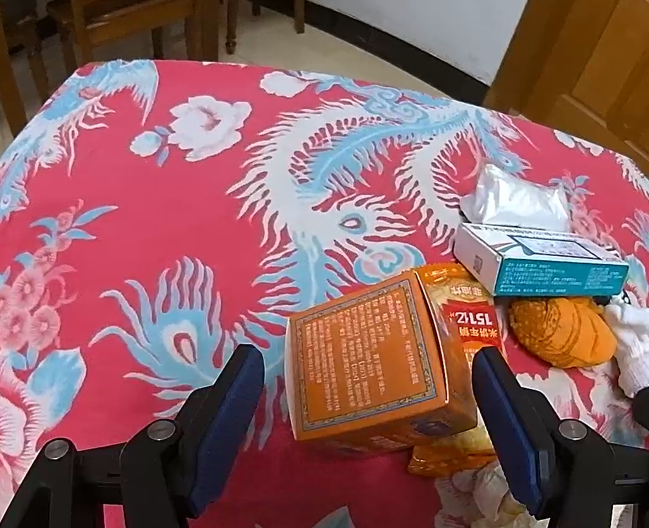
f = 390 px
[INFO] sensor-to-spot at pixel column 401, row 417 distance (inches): 3.8
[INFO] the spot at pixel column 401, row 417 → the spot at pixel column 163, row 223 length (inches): 6.2
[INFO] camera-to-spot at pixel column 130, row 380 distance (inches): 5.8
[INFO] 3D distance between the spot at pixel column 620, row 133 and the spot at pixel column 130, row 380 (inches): 64.9
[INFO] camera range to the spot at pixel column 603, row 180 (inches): 11.1
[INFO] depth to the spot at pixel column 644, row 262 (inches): 9.0
